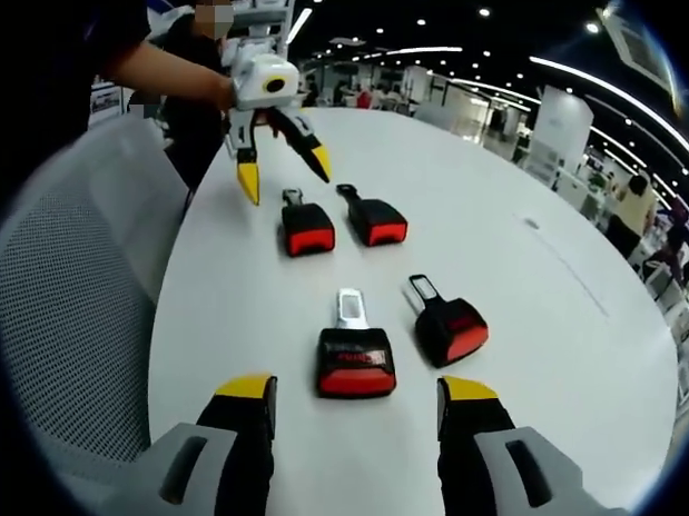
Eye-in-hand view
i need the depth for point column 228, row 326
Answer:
6.9 inches.
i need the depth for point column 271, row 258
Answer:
9.4 inches.
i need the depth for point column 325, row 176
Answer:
10.7 inches.
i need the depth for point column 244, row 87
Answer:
7.8 inches.
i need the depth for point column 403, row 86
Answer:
174.8 inches.
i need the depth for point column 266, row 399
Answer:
3.0 inches.
